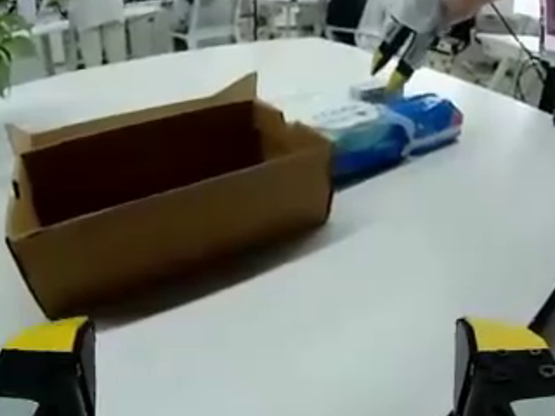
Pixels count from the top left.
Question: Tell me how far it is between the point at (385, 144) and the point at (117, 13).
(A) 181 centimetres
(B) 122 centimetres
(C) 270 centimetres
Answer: C

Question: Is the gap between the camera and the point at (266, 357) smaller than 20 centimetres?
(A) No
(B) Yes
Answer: A

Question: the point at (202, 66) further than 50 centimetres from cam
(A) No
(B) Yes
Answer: B

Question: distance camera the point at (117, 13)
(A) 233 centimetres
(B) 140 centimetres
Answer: A

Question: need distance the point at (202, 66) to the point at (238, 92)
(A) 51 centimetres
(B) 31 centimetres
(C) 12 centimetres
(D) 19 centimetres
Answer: A

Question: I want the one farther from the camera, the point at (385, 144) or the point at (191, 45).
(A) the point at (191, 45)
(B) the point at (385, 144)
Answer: A

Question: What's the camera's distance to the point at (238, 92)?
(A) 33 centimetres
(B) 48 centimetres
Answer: B

